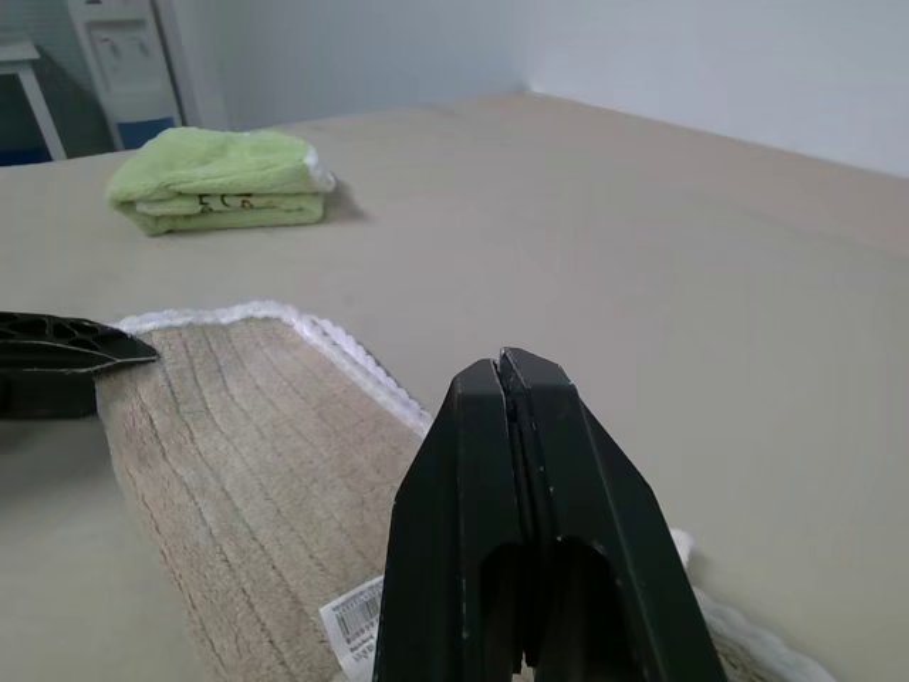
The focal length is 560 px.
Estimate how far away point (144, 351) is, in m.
0.265
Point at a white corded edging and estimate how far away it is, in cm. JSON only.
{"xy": [338, 347], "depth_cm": 28.4}
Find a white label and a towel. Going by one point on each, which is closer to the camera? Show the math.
White label: at (351, 617), depth ≈ 16.3 cm
Towel: at (193, 178), depth ≈ 41.5 cm
Depths: 16.3 < 41.5
Answer: white label
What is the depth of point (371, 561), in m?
0.178
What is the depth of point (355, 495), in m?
0.202
